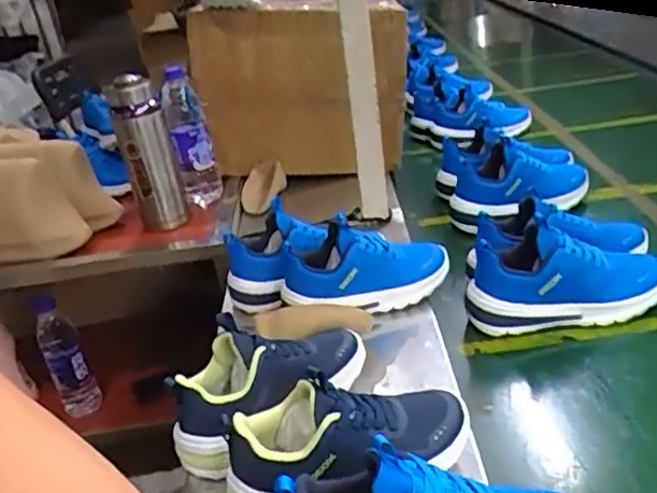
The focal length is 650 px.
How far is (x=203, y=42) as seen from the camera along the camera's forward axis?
3.528ft

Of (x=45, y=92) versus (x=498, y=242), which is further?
(x=45, y=92)

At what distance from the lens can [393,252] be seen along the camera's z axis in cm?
79.5

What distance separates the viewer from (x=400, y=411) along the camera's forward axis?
0.55m

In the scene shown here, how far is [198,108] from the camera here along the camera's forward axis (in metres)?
1.07

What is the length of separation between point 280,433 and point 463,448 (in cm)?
16.6

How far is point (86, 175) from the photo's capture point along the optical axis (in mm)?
1034

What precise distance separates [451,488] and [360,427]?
0.336ft

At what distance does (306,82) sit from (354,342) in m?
0.53

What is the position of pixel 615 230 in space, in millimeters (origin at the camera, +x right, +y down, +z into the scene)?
(406, -22, 899)

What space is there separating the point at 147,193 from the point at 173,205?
1.77 inches

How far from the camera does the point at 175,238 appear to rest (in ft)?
3.42

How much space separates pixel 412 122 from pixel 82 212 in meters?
0.73

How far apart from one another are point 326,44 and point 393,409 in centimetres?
60.0

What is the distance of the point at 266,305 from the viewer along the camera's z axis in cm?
80.5

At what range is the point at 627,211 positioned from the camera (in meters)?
1.03

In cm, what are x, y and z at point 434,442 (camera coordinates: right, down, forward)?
(8.8, 16.2, 53.2)

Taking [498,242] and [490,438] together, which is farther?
[498,242]

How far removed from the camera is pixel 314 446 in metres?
0.50

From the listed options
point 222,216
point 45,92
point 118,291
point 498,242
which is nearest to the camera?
point 498,242

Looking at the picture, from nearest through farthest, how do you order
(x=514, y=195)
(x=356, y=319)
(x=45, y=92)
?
(x=356, y=319) → (x=514, y=195) → (x=45, y=92)

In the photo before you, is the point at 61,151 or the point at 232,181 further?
the point at 232,181

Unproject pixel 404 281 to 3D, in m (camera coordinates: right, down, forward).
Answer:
(0.094, 0.043, 0.792)
